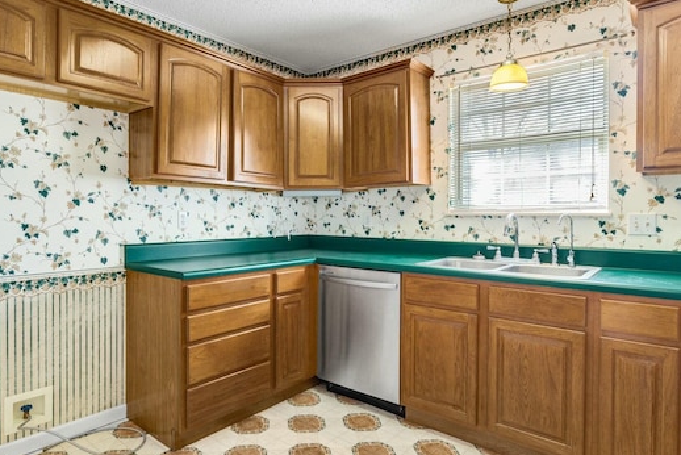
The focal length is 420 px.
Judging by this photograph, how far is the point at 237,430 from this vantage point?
233 centimetres

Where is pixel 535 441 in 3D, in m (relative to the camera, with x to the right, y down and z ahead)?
(0.90, 0.99, 2.07)

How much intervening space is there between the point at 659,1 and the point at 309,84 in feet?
6.51

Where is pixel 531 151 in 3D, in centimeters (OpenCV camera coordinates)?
(117, -47, 269)

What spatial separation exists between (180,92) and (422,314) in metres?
1.86

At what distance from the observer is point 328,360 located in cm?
283

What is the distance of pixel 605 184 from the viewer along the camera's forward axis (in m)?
2.45

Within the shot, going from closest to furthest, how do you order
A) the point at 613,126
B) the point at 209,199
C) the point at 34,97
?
the point at 34,97
the point at 613,126
the point at 209,199

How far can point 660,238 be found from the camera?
2286 millimetres

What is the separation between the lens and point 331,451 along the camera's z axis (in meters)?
2.15

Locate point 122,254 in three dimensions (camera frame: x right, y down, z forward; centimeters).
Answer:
(-128, 16, 240)

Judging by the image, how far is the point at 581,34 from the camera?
248 centimetres

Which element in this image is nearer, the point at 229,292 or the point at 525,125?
the point at 229,292

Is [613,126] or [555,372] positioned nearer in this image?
[555,372]

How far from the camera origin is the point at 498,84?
2.25m

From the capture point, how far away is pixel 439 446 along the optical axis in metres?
2.24

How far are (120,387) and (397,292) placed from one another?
1.71 metres

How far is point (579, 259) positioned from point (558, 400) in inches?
33.0

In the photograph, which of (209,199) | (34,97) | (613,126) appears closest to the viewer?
(34,97)

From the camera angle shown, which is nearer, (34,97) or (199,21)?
(34,97)

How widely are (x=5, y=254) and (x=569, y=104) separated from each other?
3.12 meters

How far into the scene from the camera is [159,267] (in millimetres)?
2201

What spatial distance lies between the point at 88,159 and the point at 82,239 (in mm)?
445
